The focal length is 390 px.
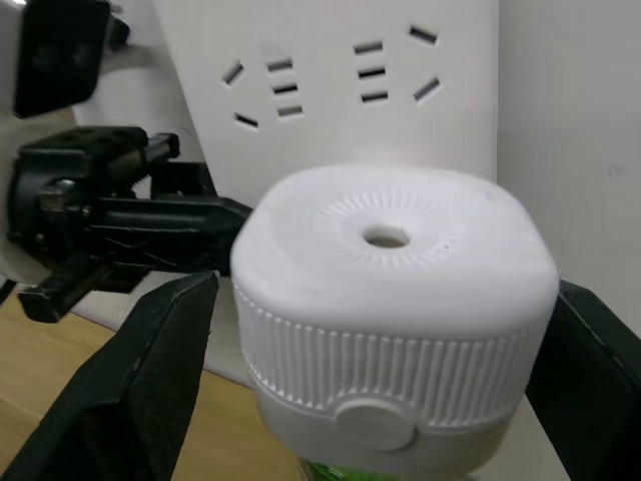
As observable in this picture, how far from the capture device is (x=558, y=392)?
0.07 m

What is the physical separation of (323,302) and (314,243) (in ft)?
0.04

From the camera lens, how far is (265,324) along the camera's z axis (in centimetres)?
6.6

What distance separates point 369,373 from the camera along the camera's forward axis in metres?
0.06

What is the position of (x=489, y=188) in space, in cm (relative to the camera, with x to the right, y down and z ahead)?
(3.8, -1.3, 8.7)

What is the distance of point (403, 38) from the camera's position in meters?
0.09

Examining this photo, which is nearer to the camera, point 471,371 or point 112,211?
point 471,371

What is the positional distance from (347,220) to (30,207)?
11.6 cm

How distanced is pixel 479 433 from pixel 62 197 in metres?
0.14

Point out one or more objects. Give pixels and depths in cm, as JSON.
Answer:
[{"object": "mosquito repellent heater", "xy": [397, 326], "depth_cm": 5.9}]

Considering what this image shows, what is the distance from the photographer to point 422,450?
7.0cm

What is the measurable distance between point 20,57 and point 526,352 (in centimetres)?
15.2

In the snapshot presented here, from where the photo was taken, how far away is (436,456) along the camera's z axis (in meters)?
0.07

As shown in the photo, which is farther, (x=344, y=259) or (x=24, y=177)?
(x=24, y=177)

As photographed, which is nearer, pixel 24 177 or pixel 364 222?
pixel 364 222

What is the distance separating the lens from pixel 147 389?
0.206 ft

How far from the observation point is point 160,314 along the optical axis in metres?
0.07

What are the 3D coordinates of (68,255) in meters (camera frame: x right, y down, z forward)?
(-0.090, 0.003, 0.137)
